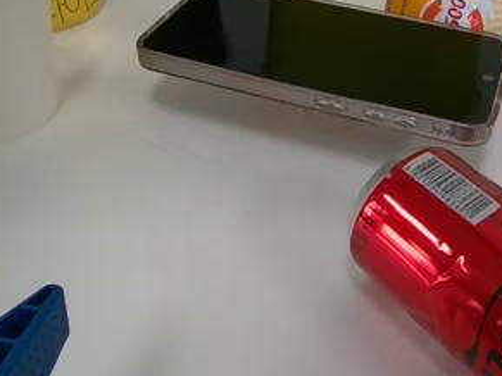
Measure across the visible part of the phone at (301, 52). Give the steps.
True span ≈ 16.1 cm
Endpoints: (156, 23), (501, 94)
Apparent span = √((501 - 156)² + (94 - 23)²) = 352 px
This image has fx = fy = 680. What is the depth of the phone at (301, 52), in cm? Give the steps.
Depth = focal length × true span / apparent span = 680 × 16.1 / 352 = 31.1 cm
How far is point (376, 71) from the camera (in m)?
0.293
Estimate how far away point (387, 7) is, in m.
0.363
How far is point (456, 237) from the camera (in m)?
0.205
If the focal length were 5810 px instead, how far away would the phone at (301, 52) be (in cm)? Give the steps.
Depth = focal length × true span / apparent span = 5810 × 16.1 / 352 = 265.7 cm
